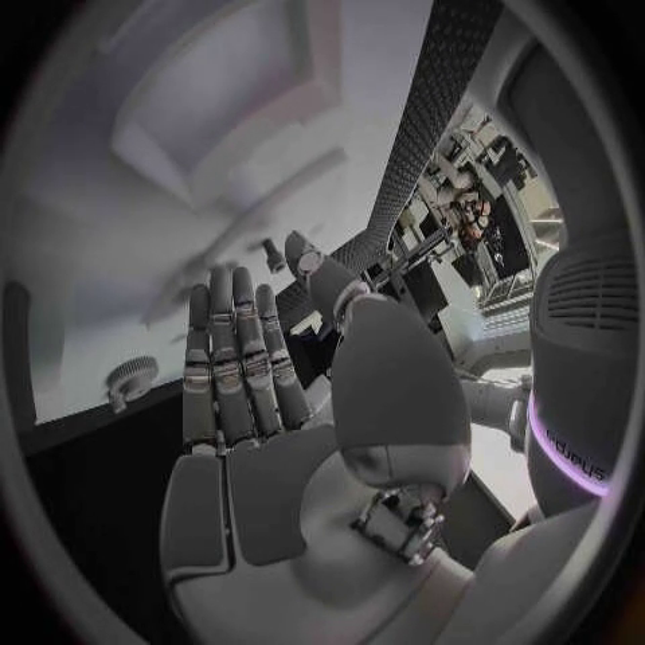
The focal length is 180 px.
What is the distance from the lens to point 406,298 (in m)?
1.110

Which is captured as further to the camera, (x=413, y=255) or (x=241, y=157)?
(x=413, y=255)

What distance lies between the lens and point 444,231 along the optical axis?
0.964m

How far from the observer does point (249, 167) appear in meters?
0.069

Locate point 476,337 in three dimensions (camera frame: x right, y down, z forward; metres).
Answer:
(2.968, 0.244, 2.611)

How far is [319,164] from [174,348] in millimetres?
201

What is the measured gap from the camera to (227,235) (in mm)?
97

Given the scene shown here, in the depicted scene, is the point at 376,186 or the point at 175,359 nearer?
the point at 376,186

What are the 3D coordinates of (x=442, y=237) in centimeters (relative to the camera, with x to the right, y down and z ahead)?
(83.3, -45.1, 98.6)

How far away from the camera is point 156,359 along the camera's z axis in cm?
14.9

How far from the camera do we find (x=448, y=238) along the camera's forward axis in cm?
96.6

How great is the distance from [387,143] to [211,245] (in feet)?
0.446

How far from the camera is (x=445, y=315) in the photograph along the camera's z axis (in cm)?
284.9

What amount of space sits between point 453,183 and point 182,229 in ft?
7.255

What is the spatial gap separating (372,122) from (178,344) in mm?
236

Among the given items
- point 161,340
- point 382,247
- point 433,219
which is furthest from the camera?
point 433,219

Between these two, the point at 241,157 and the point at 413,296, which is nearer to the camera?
the point at 241,157

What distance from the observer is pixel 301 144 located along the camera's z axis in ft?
0.243

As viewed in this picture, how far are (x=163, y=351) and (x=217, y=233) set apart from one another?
0.138 meters

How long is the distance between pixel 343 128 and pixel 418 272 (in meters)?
1.292

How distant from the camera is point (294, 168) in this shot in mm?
85

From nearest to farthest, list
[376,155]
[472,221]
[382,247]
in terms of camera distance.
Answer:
1. [376,155]
2. [382,247]
3. [472,221]

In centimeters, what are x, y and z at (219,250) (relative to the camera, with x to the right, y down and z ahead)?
(-6.3, -3.6, 10.2)
